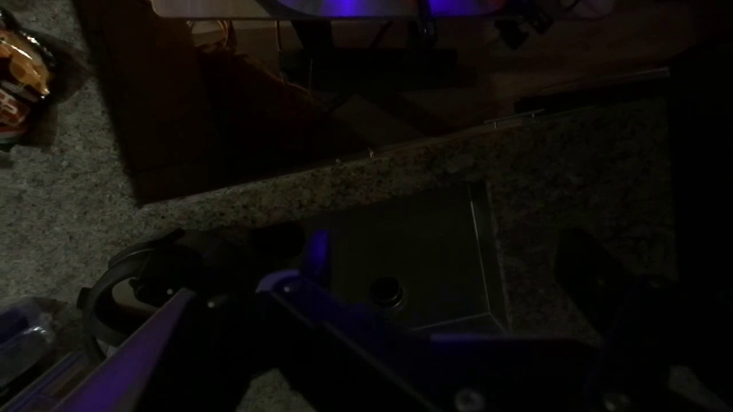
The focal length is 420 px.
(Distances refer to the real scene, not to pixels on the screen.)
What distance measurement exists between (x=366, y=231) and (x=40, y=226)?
69.7 centimetres

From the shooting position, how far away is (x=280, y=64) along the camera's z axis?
1.59m

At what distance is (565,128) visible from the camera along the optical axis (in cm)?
86.9

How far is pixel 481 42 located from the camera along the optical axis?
1.64m

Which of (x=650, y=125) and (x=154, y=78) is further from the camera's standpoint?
(x=154, y=78)

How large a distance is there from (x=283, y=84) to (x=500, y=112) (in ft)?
2.84

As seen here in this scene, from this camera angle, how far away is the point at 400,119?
1.67 metres

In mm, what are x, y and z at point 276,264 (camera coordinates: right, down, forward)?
(-230, 144, 1046)

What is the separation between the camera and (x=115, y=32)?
93.9 centimetres

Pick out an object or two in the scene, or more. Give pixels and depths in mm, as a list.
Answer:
- sink [415,246]: 1070 mm

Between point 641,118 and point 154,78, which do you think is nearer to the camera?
point 641,118

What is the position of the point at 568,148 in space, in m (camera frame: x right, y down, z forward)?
(0.415, -0.122, 0.877)

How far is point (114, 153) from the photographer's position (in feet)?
2.77

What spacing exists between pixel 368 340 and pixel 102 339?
701mm

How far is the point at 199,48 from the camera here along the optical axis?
1608 millimetres

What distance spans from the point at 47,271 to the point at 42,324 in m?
0.12

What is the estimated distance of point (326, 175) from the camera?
87.1 centimetres
